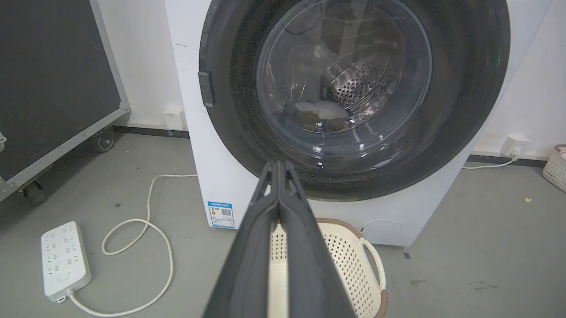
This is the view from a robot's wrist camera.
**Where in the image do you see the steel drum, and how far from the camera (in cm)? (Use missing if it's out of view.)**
(354, 83), 42.1 centimetres

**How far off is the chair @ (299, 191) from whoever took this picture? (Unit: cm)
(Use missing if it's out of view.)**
missing

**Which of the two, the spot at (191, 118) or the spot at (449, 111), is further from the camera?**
The spot at (191, 118).

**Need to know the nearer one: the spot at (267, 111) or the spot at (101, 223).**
The spot at (267, 111).

